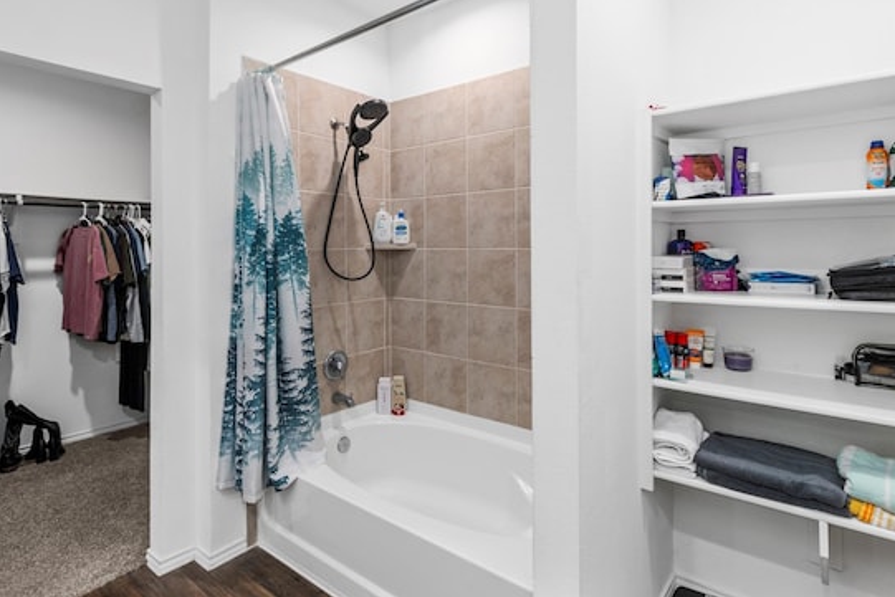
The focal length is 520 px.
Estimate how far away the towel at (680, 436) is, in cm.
166.1
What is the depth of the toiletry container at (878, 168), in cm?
145.8
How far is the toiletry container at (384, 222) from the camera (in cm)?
271.5
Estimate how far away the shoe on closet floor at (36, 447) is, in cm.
323.8
